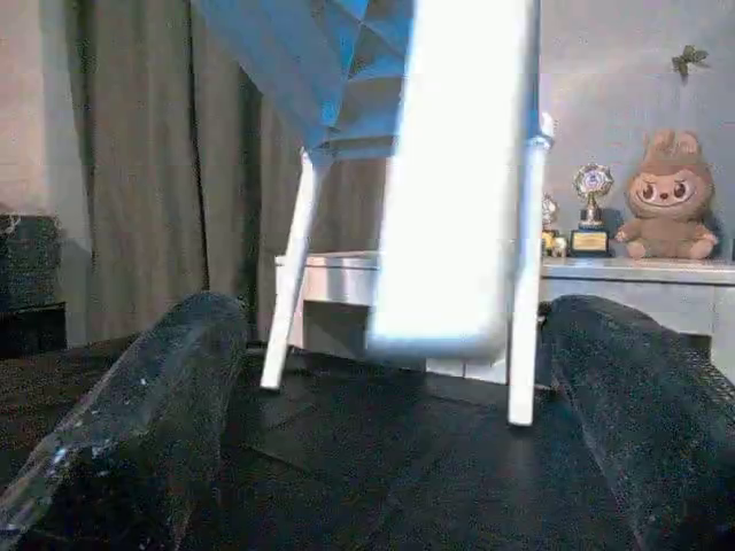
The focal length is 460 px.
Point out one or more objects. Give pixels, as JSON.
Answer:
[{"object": "ribbed underside", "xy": [322, 68]}]

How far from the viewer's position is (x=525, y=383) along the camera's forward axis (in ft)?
1.675
